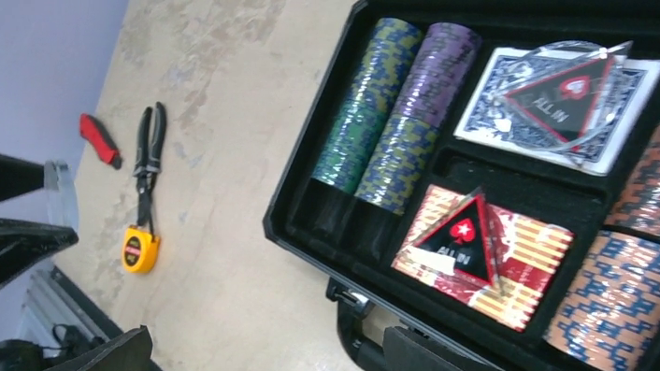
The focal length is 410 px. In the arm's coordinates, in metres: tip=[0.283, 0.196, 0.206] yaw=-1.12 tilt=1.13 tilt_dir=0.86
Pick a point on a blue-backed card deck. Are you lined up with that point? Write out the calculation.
Blue-backed card deck: at (595, 156)
Going straight down, the gripper lands at: (443, 329)
Offset right in the picture ≈ 0.105 m
Offset up in the picture ≈ 0.095 m
Picture right, in the arm's axes = (cos(yaw), sin(yaw)) = (cos(-1.12), sin(-1.12)) = (0.436, -0.900)
Picture up, in the arm's axes = (-sin(yaw), cos(yaw)) = (0.900, 0.436)
Move = offset right × picture right + offset up × picture up = 0.105 × (0.436, -0.900) + 0.095 × (0.900, 0.436) = (0.131, -0.053) m
Target = tip + move = (0.283, 0.196) + (0.131, -0.053) = (0.414, 0.143) m
Distance to move = √(0.131² + (-0.053)²) = 0.141 m
Lined up (within 0.02 m)? 0.141 ≥ 0.02, so no
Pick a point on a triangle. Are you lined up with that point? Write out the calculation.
Triangle: at (556, 102)
Going straight down, the gripper lands at: (443, 329)
Offset right in the picture ≈ 0.093 m
Offset up in the picture ≈ 0.130 m
Picture right, in the arm's axes = (cos(yaw), sin(yaw)) = (cos(-1.12), sin(-1.12)) = (0.436, -0.900)
Picture up, in the arm's axes = (-sin(yaw), cos(yaw)) = (0.900, 0.436)
Move = offset right × picture right + offset up × picture up = 0.093 × (0.436, -0.900) + 0.130 × (0.900, 0.436) = (0.158, -0.027) m
Target = tip + move = (0.283, 0.196) + (0.158, -0.027) = (0.441, 0.169) m
Distance to move = √(0.158² + (-0.027)²) = 0.160 m
Lined up (within 0.02 m)? 0.160 ≥ 0.02, so no
